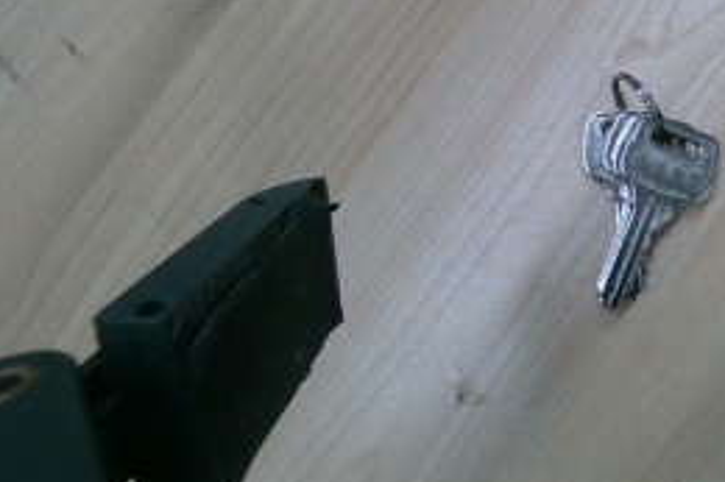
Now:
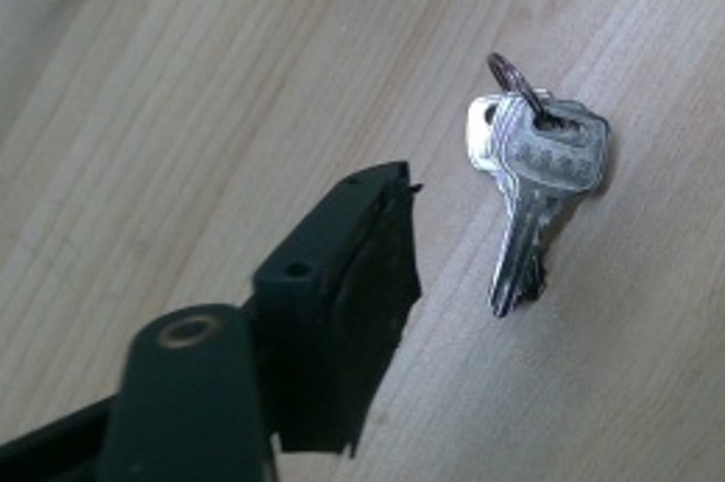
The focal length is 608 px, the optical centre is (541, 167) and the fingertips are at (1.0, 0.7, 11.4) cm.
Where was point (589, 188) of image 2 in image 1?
[697, 198]
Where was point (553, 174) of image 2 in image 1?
[667, 183]
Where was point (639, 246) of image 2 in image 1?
out of view
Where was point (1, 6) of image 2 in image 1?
out of view
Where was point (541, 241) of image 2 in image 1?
[650, 244]
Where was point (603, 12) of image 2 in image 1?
[712, 49]
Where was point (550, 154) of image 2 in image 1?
[665, 166]
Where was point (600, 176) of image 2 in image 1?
[709, 189]
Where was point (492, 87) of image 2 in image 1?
[609, 104]
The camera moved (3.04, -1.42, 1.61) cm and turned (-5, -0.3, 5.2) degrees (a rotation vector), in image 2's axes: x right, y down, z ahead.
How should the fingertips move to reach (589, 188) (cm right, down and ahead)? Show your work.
Match in image 1: (697, 198)
Lens distortion: small
With the camera's turn undone = (697, 198) rotated by (5, 0.3, -5.2) degrees = (700, 131)
Shift in x = 700 - 589 = 111 px
Pixels from centre = 700 - 541 = 159 px
Depth = (focal length · move right - pixels from centre · move ahead) / shift = (608 · 3.04 - 159 · 1.61) / 111 = (1848.32 - 255.99) / 111 = 1592.33 / 111 = 14.3 cm
Right of the camera = (x - centre x) · depth / focal length = (589 - 541) · 14.3 / 608 = 1.1 cm
Down from the camera = (y - centre y) · depth / focal length = (188 - 167) · 14.3 / 608 = 0.5 cm
Offset = (right, down, depth) - fingertips = (1.1, 0.5, 14.3) - (1.0, 0.7, 11.4) = (0.1, -0.2, 2.9) cm
Would closing now pinch that exact spot? no
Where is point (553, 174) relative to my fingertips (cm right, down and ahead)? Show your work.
Match in image 1: (667, 183)
Lens distortion: small
With the camera's turn undone = (667, 183) rotated by (5, 0.3, -5.2) degrees = (669, 118)
Shift in x = 669 - 553 = 116 px
Pixels from centre = 669 - 541 = 128 px
Depth = (focal length · move right - pixels from centre · move ahead) / shift = (608 · 3.04 - 128 · 1.61) / 116 = (1848.32 - 206.08) / 116 = 1642.24 / 116 = 14.2 cm
Right of the camera = (x - centre x) · depth / focal length = (553 - 541) · 14.2 / 608 = 0.3 cm
Down from the camera = (y - centre y) · depth / focal length = (174 - 167) · 14.2 / 608 = 0.2 cm
Offset = (right, down, depth) - fingertips = (0.3, 0.2, 14.2) - (1.0, 0.7, 11.4) = (-0.7, -0.5, 2.8) cm
Would closing now pinch that exact spot? no
